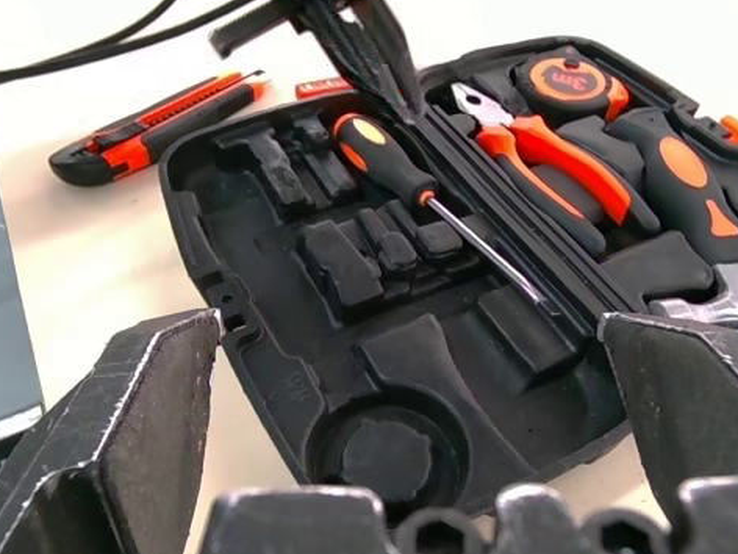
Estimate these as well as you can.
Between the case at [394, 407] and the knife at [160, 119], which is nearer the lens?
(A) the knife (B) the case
B
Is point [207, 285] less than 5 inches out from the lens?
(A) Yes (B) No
B
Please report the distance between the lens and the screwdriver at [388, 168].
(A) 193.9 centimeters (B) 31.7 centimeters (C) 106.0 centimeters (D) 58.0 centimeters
B
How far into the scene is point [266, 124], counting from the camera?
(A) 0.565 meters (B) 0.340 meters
B
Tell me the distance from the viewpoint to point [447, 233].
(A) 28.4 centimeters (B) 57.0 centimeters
A
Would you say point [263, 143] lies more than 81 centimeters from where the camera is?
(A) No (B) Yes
A
